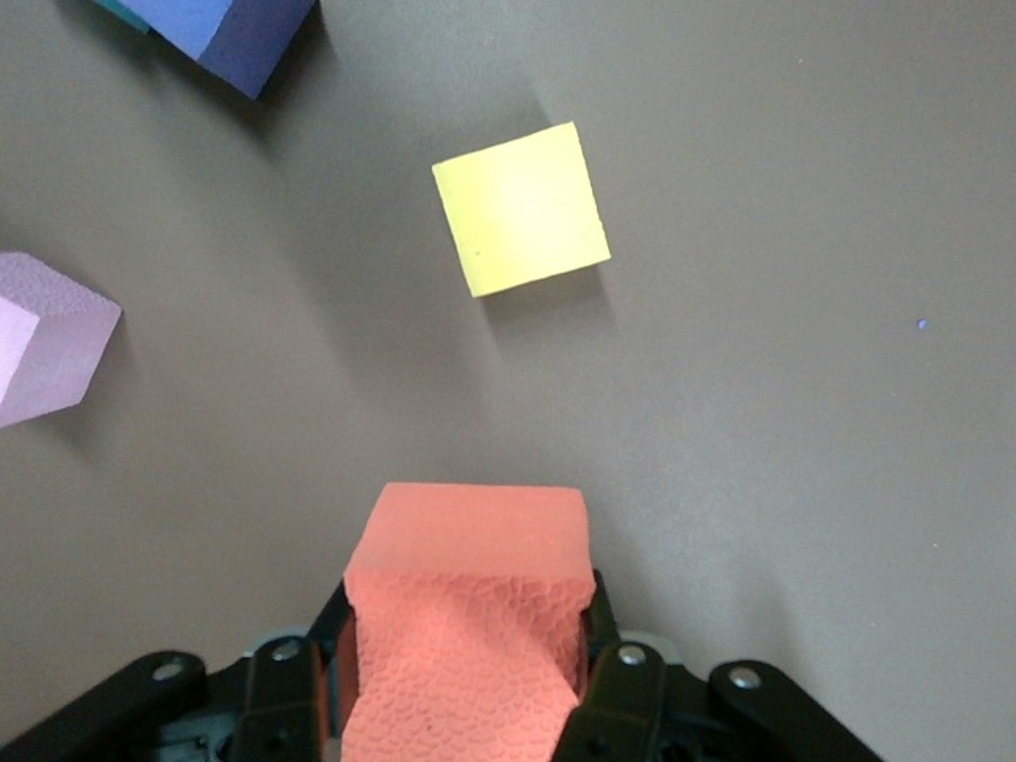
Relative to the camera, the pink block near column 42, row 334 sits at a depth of twenty-nine centimetres.
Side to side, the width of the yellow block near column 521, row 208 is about six centimetres.
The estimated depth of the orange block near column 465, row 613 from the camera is thirteen centimetres.
